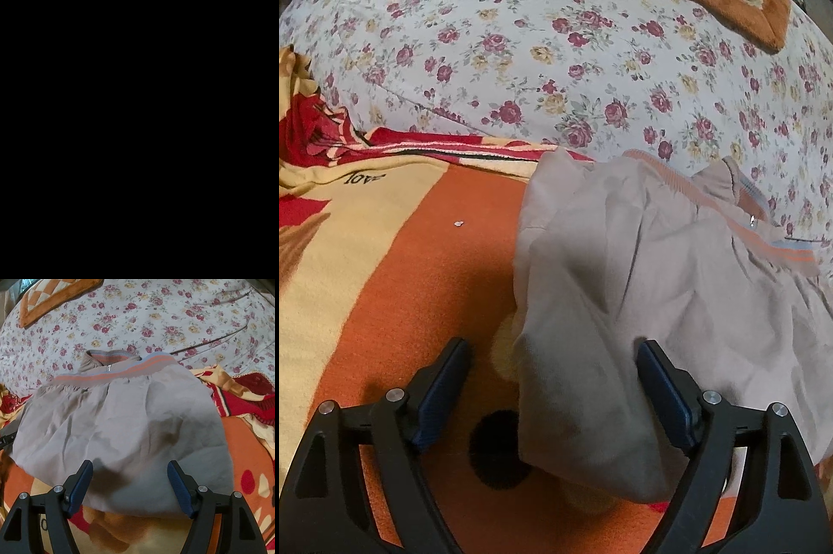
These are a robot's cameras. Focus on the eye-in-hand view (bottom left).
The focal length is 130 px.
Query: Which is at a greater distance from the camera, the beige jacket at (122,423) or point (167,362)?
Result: Point (167,362).
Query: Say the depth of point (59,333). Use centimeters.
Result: 31.8 centimeters.
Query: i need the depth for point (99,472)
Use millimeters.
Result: 122 millimeters.
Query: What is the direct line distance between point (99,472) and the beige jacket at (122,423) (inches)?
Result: 2.6 inches.
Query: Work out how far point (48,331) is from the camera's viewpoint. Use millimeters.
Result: 317 millimeters.
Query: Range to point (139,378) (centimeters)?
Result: 23.8 centimeters.
